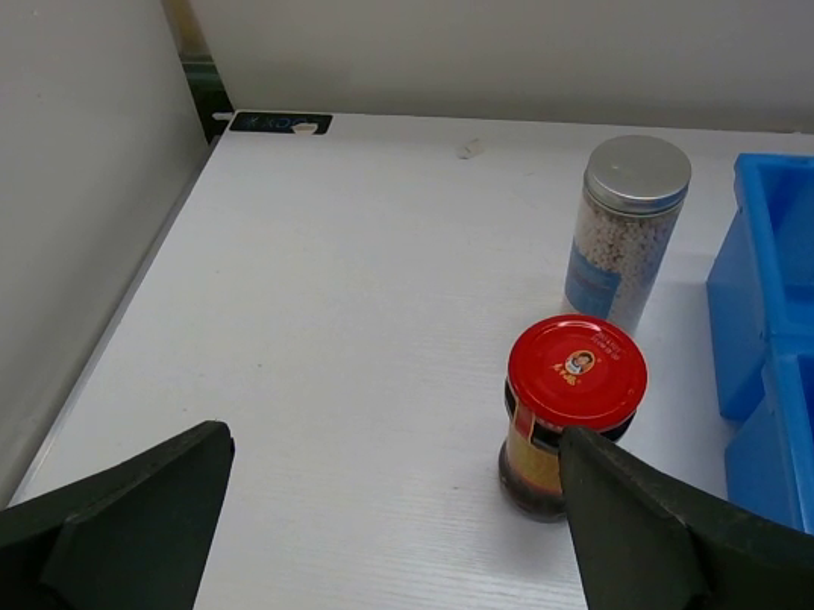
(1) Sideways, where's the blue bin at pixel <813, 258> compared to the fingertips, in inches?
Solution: Probably 11.9 inches to the right.
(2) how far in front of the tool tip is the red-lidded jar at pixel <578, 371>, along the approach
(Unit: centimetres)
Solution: Estimated 9.9 centimetres.
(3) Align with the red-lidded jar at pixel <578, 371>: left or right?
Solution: My answer: right.
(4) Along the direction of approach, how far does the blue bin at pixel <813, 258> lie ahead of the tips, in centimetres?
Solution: 26.3 centimetres from the fingertips.
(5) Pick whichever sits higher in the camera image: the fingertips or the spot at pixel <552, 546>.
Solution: In the camera image, the fingertips appear higher than the spot at pixel <552, 546>.
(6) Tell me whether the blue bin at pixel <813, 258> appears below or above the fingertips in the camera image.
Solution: The blue bin at pixel <813, 258> appears above the fingertips in the camera image.
